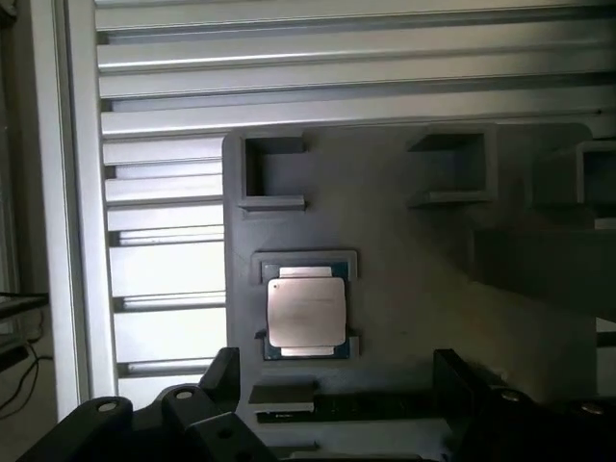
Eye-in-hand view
Going straight from the grey fixture plate at (x=414, y=289) to the cpu at (x=307, y=311) covers 6.4 cm.
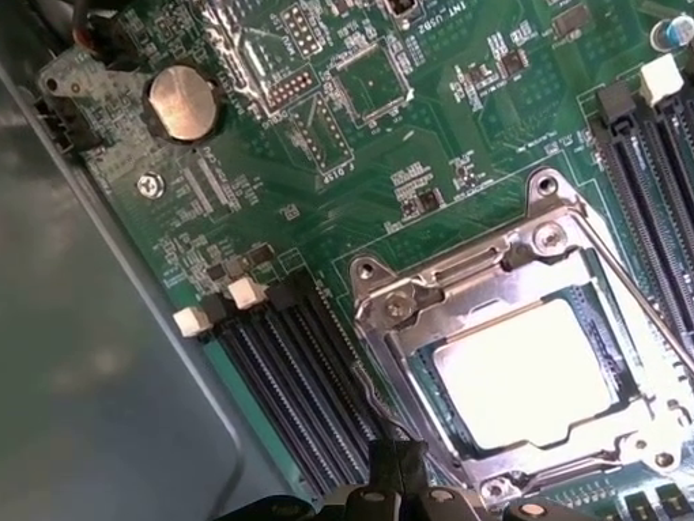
Going straight from the green motherboard at (x=329, y=178) to the spot at pixel (x=64, y=327) covers 8.3 cm.
